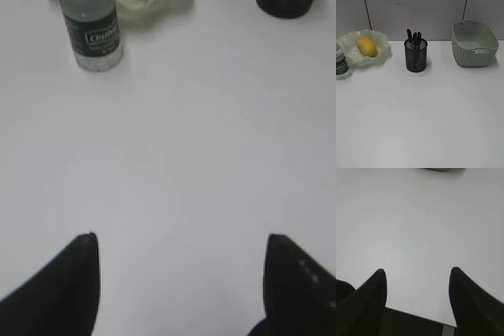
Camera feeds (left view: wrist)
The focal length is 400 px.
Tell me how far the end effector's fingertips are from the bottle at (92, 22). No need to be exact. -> 362 millimeters
